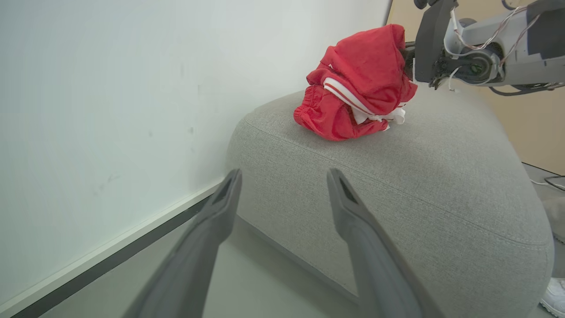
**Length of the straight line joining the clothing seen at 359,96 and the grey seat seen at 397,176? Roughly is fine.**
0.13 metres

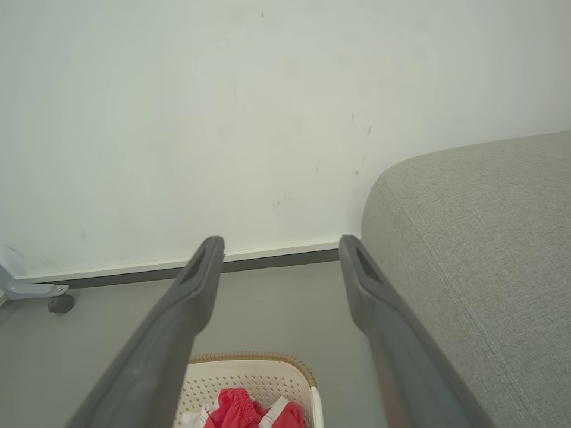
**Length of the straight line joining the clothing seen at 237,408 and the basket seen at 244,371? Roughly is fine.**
0.06 metres

